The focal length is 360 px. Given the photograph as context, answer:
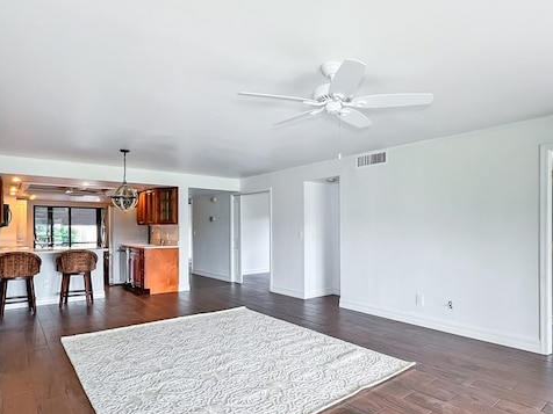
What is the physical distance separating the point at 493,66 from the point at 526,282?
2341 millimetres

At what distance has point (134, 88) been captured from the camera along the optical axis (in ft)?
9.78

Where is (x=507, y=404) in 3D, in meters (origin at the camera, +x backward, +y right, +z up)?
(-2.40, 1.66, -1.42)

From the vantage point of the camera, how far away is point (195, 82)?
111 inches

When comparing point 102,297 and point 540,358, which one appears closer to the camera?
point 540,358

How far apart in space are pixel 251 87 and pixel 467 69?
1566 mm

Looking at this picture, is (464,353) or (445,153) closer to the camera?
(464,353)

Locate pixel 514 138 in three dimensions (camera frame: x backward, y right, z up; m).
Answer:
(-3.64, 2.51, 0.72)

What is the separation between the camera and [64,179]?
6413mm

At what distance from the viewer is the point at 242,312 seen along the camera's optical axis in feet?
17.8

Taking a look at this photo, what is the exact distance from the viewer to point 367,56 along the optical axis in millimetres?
2282

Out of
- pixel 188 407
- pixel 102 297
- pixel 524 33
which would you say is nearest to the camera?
pixel 524 33

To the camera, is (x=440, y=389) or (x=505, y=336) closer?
(x=440, y=389)

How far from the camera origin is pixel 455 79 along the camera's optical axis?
2.60 meters

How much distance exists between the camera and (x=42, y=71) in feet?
8.88

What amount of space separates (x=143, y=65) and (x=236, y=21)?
35.1 inches

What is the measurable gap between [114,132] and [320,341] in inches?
129

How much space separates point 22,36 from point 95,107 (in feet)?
3.97

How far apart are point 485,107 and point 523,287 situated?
1.90m

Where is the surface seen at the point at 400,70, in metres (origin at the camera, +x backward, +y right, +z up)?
(-2.45, 0.85, 0.93)

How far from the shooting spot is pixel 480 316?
152 inches

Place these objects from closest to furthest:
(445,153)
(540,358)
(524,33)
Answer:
(524,33) → (540,358) → (445,153)

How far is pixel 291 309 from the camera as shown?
5584 millimetres
